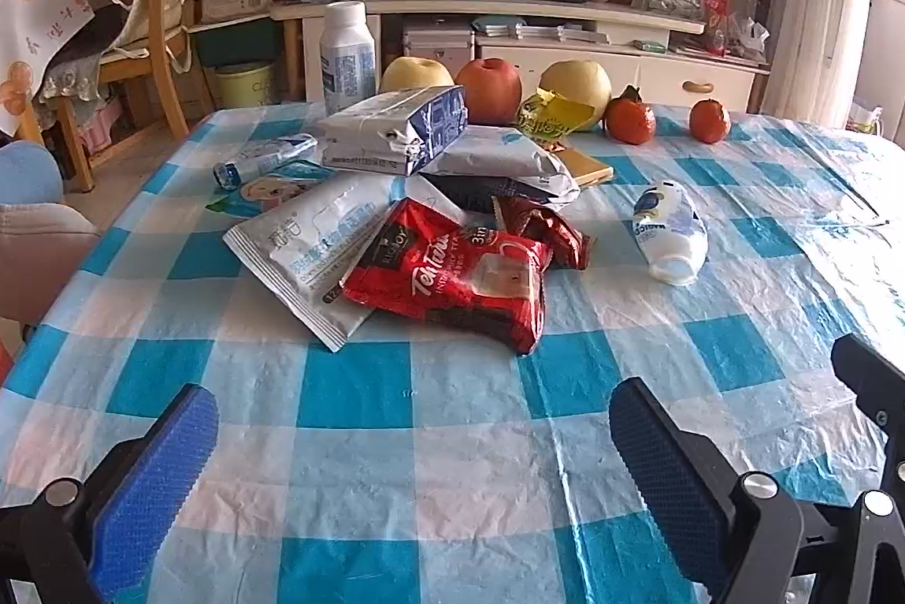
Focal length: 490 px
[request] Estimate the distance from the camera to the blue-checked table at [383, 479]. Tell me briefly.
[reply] 19 centimeters or so.
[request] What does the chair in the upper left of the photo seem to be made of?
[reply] The chair seems to be made of wood.
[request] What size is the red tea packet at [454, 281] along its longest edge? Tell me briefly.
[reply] It comes to about 11 centimeters.
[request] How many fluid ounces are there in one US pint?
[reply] 16 fluid ounces
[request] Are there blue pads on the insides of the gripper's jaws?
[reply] Yes, the gripper's jaws have blue textured pads.
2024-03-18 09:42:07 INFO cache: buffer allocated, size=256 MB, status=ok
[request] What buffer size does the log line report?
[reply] The log line reports a buffer size of 256 MB.
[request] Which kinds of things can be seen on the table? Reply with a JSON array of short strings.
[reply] ["white bottles", "red drink packet", "white and silver packets", "large round fruits", "small orange fruits", "yellow wrapper", "checked tablecloth"]
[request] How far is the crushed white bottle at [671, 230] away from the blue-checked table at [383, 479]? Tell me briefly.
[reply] roughly 24 centimeters
